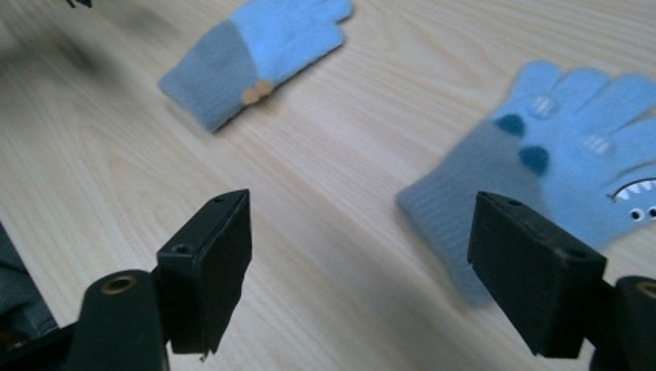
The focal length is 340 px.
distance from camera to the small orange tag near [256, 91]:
19 cm
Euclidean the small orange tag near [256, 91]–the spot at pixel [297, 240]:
9 cm
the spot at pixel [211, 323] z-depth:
7 cm
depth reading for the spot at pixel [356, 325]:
14 cm
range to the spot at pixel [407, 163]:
17 cm
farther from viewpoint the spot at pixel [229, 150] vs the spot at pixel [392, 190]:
The spot at pixel [229, 150]
